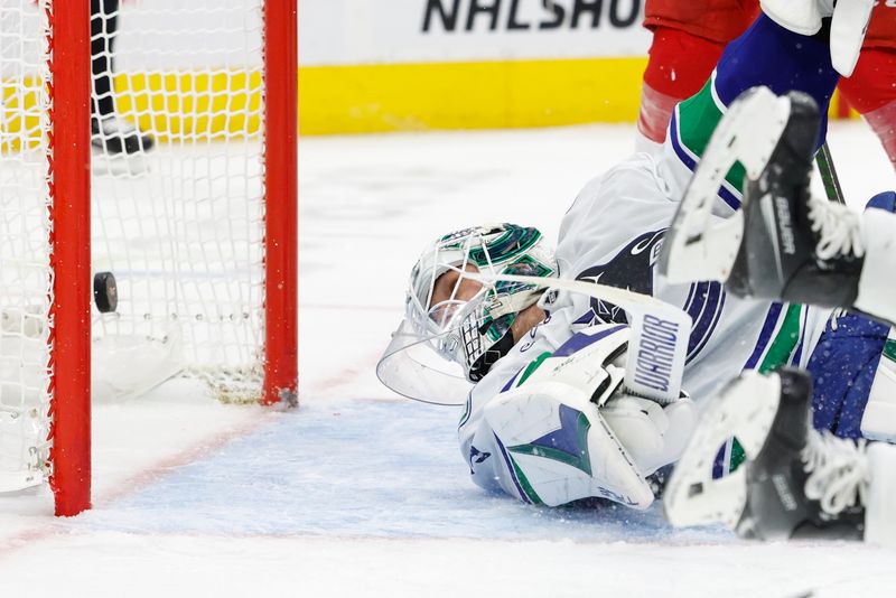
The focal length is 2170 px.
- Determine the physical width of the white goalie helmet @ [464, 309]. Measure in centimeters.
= 23
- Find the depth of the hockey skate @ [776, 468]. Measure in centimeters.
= 294
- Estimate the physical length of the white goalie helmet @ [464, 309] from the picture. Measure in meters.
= 0.38
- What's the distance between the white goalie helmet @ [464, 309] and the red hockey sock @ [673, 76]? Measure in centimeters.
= 119
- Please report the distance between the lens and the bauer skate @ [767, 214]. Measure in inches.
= 119
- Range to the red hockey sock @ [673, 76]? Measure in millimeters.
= 4900
